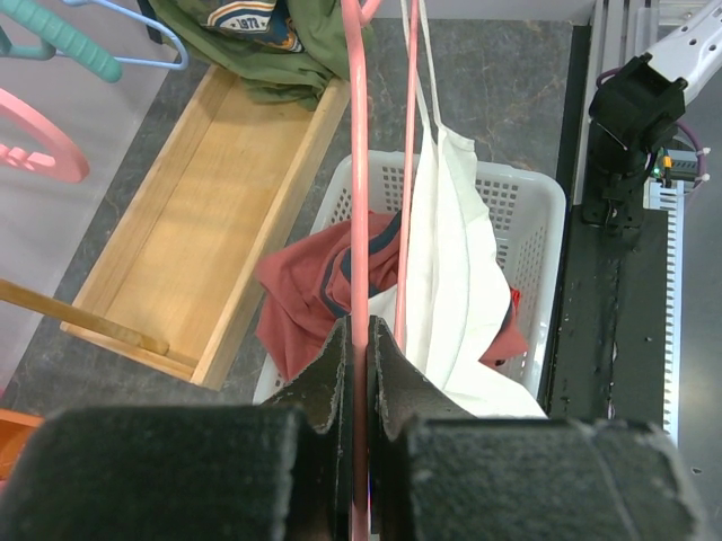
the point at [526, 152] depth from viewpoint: 0.621 m
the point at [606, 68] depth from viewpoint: 0.647 m
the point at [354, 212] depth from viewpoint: 0.111 m
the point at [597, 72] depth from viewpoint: 0.648 m
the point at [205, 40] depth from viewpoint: 0.602 m
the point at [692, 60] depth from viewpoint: 0.435 m
